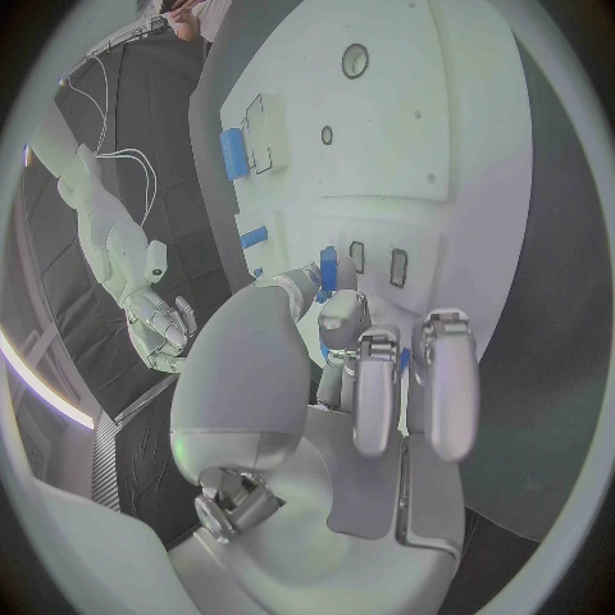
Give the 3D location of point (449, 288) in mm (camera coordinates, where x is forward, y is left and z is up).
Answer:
(96, -94, 12)

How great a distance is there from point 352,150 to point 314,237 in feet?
0.277

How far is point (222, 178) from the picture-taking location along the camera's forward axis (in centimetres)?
31.7

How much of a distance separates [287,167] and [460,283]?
18.0 centimetres

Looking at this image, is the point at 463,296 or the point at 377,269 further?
the point at 377,269

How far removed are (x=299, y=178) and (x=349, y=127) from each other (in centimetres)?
7.3

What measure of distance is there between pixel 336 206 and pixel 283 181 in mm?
78

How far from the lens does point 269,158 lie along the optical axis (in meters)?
0.148

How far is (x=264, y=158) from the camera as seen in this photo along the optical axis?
15.5 cm

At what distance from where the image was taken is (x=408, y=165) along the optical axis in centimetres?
8.0

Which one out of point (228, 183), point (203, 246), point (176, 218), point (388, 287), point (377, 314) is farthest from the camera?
point (203, 246)

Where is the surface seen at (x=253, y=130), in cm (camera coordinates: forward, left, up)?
(15.3, 6.6, 16.6)

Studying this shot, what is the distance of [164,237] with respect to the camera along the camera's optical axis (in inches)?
29.15

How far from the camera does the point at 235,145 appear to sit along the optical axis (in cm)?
18.8

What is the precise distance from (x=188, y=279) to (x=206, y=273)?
128 millimetres

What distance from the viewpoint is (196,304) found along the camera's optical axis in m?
1.041

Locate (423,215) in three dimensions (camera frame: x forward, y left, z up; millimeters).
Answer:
(91, -72, 48)

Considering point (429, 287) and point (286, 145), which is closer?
point (429, 287)

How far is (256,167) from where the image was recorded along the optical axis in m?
0.172

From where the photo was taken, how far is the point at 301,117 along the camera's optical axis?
11.9 centimetres

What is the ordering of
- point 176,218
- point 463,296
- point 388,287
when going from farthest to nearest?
point 176,218
point 388,287
point 463,296

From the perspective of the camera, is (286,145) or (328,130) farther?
(286,145)

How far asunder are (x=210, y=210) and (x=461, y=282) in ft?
2.091
